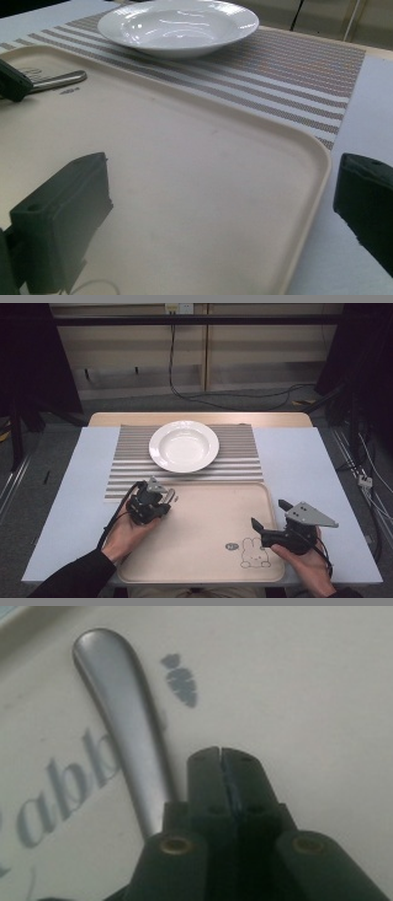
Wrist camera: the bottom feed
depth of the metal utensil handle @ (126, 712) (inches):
4.8
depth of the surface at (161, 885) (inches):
2.4
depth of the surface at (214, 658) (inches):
5.2
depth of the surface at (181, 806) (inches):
3.4
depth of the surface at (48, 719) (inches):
4.7
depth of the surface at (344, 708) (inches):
5.0
